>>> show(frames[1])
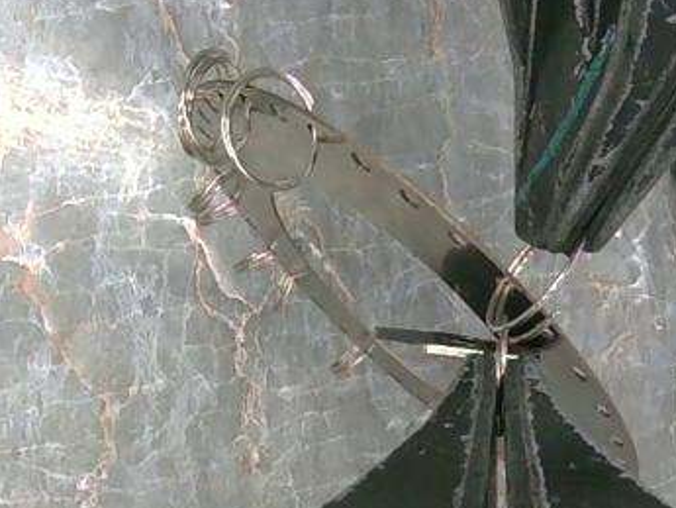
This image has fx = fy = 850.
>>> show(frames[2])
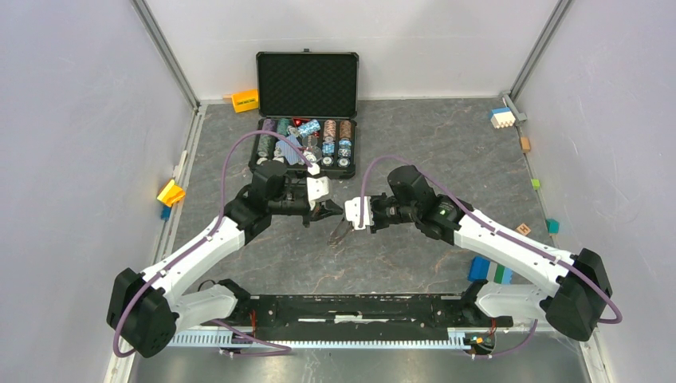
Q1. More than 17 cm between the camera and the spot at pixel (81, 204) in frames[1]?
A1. Yes.

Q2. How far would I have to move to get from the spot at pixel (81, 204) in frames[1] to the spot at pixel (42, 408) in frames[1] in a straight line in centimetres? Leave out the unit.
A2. 6.8

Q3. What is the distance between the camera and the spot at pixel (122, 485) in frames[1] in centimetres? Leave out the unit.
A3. 29.8

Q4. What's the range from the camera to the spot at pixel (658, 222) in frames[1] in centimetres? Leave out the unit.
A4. 36.5

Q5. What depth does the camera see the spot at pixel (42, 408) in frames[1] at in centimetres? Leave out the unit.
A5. 29.5

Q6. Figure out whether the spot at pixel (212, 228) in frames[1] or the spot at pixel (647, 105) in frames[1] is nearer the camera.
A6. spot at pixel (647, 105) in frames[1]

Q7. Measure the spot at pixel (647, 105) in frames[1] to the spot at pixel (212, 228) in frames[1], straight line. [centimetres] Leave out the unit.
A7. 22.3

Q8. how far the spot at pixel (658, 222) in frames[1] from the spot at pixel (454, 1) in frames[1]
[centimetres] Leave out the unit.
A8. 13.3

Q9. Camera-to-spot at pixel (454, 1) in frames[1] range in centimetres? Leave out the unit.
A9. 35.0

